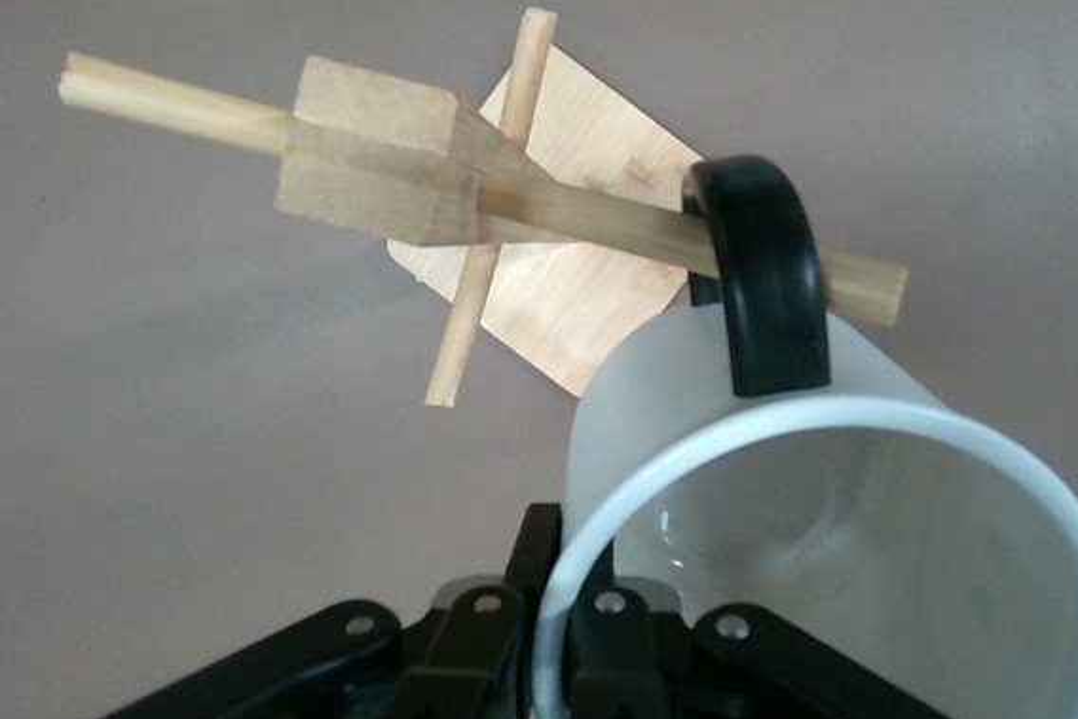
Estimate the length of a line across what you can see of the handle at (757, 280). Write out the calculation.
Physical size ~ 4.0 cm
Endpoints: (742, 157), (772, 396)
Size in the image = sqrt((772 - 742)**2 + (396 - 157)**2) = 241 px
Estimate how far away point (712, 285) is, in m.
0.162
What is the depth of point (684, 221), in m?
0.135
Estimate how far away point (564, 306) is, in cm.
44.4
